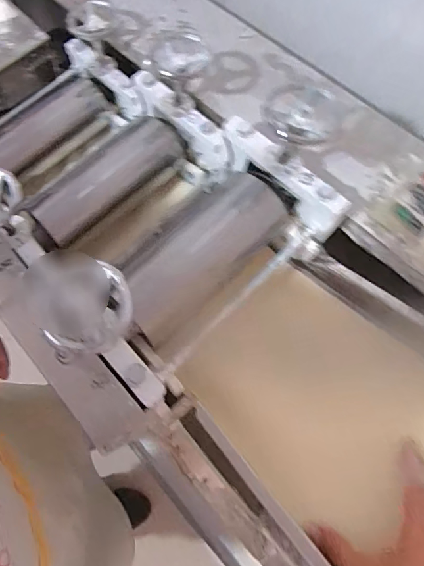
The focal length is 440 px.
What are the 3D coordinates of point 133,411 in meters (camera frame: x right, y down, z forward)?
(-0.076, 0.113, 0.417)

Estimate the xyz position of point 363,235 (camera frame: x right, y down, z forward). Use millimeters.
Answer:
(179, -65, 574)

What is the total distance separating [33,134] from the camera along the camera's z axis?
0.667 meters

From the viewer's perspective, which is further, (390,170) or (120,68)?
(120,68)

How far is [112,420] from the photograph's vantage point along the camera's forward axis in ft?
1.344

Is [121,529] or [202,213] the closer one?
[202,213]

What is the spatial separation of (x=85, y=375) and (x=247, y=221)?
26.6 cm

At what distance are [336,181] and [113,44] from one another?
0.396 m

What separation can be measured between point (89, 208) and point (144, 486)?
1130mm

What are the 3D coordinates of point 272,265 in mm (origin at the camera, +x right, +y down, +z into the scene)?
(66, -27, 539)

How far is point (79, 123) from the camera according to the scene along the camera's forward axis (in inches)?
27.26

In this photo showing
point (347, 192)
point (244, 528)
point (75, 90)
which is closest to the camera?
point (347, 192)

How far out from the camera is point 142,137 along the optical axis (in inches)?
23.86

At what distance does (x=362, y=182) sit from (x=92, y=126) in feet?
1.420

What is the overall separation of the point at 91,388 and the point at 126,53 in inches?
20.03

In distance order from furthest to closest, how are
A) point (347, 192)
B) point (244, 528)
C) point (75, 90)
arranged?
point (244, 528)
point (75, 90)
point (347, 192)

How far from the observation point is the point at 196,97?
58.8 centimetres

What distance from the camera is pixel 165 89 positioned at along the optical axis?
596 millimetres

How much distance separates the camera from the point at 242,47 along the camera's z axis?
0.635 meters

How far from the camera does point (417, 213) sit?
1.889 ft

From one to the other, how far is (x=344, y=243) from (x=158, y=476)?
1128mm

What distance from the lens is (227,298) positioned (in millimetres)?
521

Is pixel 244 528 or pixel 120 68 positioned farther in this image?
pixel 244 528
